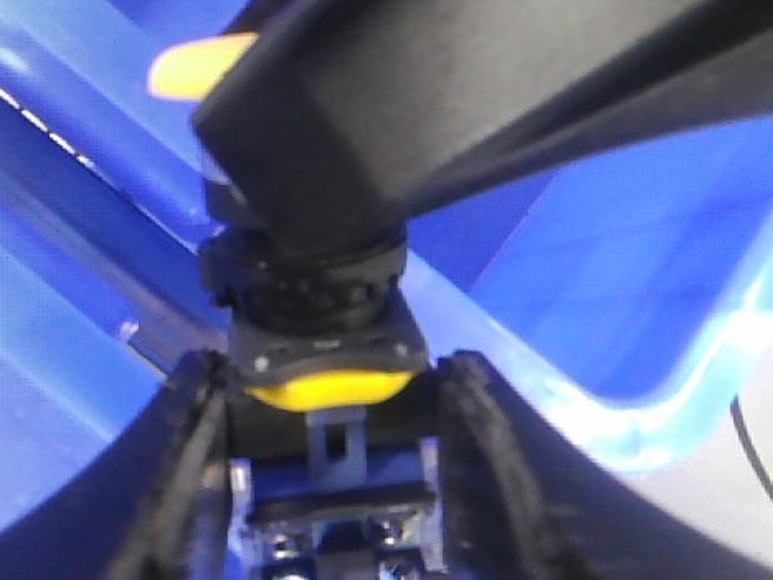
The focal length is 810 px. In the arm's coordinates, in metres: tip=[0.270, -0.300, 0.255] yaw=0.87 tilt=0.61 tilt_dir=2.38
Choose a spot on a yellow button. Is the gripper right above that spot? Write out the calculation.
Yellow button: at (327, 389)
Spot straight below the gripper: (325, 458)
Offset right in the picture ≈ -0.001 m
Offset up in the picture ≈ 0.009 m
Picture right, in the arm's axes = (cos(yaw), sin(yaw)) = (cos(0.87), sin(0.87)) = (0.645, 0.764)
Picture up, in the arm's axes = (-sin(yaw), cos(yaw)) = (-0.764, 0.645)
Move = offset right × picture right + offset up × picture up = -0.001 × (0.645, 0.764) + 0.009 × (-0.764, 0.645) = (-0.008, 0.005) m
New position = tip + move = (0.270, -0.300) + (-0.008, 0.005) = (0.262, -0.295) m
Length of the move = √((-0.008)² + 0.005²) = 0.009 m
Lined up (within 0.02 m)? 0.009 < 0.02, so yes
